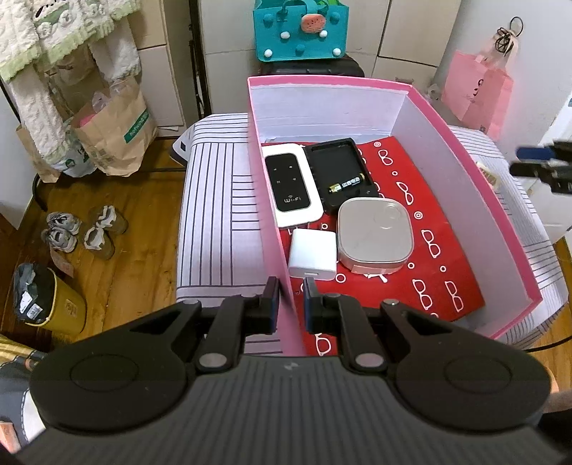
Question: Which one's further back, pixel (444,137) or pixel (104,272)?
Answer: pixel (104,272)

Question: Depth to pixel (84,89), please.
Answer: 82 centimetres

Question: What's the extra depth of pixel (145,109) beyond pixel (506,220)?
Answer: 76 centimetres

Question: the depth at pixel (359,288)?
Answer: 23 centimetres

